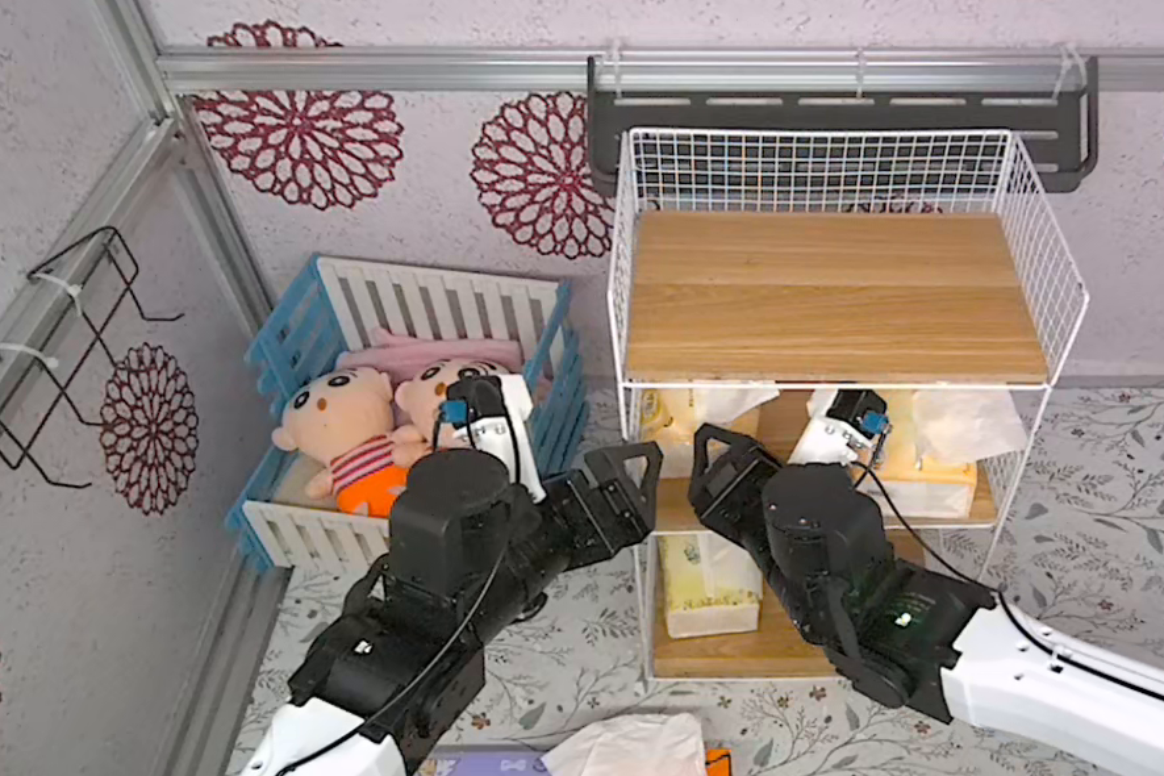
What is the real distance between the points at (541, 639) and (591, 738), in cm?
18.7
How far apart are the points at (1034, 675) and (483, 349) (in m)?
0.758
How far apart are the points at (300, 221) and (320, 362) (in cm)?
15.8
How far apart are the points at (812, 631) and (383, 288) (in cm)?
69.2
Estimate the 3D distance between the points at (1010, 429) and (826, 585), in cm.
25.4
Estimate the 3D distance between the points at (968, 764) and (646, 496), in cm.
45.9
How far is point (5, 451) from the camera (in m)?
0.725
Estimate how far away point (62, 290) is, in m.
0.796
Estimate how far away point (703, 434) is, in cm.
75.4
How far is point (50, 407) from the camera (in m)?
0.776
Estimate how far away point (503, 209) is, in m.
1.096
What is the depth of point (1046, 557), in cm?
108.2
